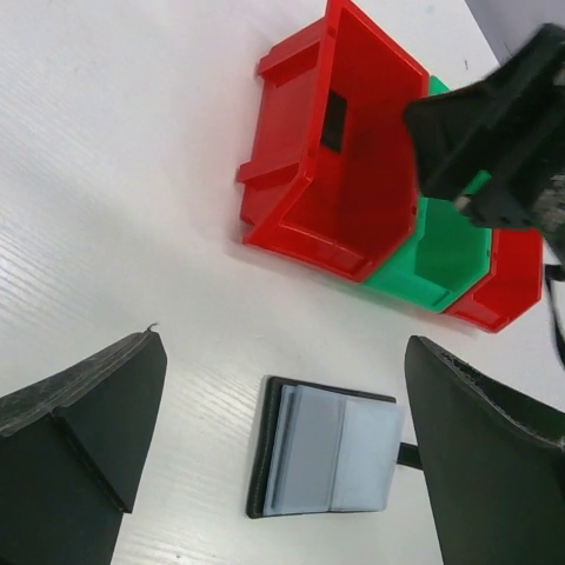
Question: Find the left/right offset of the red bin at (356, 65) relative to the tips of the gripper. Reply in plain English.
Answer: The lateral offset of the red bin at (356, 65) from the gripper fingertips is 5 cm to the right.

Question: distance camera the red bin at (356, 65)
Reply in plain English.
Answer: The range from the camera to the red bin at (356, 65) is 41 cm.

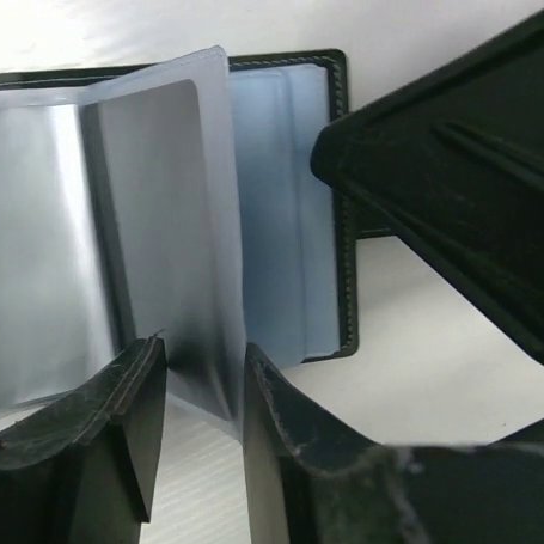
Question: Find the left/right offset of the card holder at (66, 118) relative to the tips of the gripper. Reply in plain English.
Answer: The lateral offset of the card holder at (66, 118) from the gripper fingertips is 4 cm to the left.

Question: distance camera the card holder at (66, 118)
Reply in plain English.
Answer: The range from the camera to the card holder at (66, 118) is 16 cm.

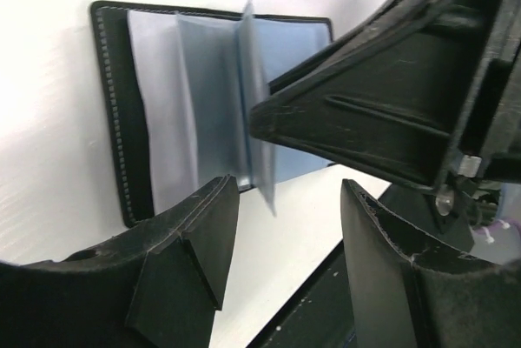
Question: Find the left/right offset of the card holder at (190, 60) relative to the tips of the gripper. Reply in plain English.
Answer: The lateral offset of the card holder at (190, 60) from the gripper fingertips is 5 cm to the left.

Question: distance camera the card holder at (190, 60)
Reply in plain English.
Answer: The range from the camera to the card holder at (190, 60) is 20 cm.

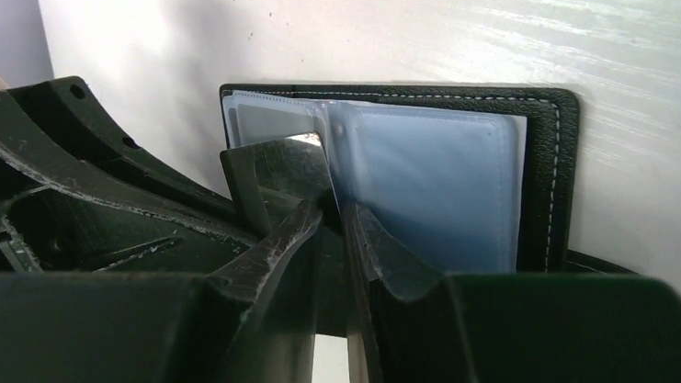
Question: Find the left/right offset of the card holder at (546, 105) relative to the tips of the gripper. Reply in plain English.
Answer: The lateral offset of the card holder at (546, 105) from the gripper fingertips is 5 cm to the right.

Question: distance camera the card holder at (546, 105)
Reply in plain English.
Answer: The range from the camera to the card holder at (546, 105) is 9 cm.

